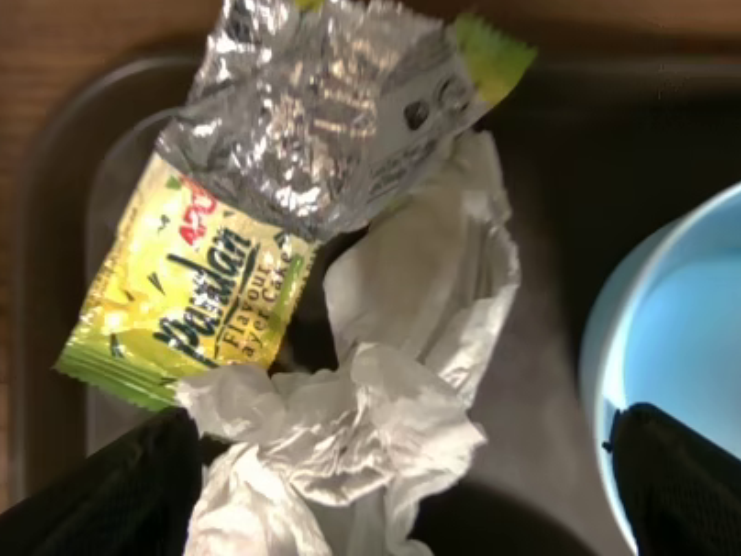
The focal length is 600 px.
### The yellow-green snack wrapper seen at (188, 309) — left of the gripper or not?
Yes

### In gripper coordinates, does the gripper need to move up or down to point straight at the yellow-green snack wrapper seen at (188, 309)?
Down

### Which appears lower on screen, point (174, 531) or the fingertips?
Point (174, 531)

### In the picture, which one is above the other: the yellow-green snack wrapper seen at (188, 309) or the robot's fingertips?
The yellow-green snack wrapper seen at (188, 309)

